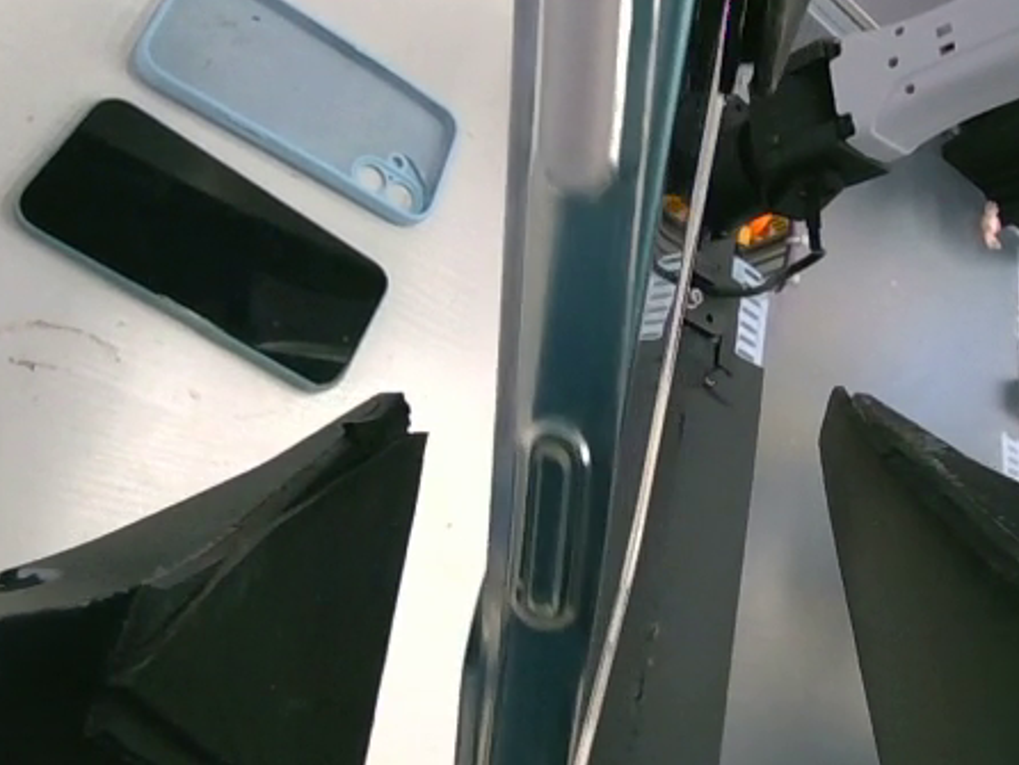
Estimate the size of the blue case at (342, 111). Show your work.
Physical size ≈ 14.9 cm
Endpoints: (158, 9), (443, 168)
Size in the image = √((443 - 158)² + (168 - 9)²) = 326 px
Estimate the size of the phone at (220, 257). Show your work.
Physical size ≈ 14.4 cm
Endpoints: (58, 152), (357, 346)
Size in the image = √((357 - 58)² + (346 - 152)²) = 356 px
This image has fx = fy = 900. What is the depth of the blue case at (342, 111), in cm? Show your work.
Depth = focal length × physical size / size in the image = 900 × 14.9 / 326 = 41.1 cm
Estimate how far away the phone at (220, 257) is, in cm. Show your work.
Depth = focal length × physical size / size in the image = 900 × 14.4 / 356 = 36.4 cm
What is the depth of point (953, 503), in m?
0.094
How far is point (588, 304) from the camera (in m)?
0.074
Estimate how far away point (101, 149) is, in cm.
36.3
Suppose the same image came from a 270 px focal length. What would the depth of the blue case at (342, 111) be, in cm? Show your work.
Depth = focal length × physical size / size in the image = 270 × 14.9 / 326 = 12.3 cm
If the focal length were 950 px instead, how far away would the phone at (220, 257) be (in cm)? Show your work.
Depth = focal length × physical size / size in the image = 950 × 14.4 / 356 = 38.4 cm
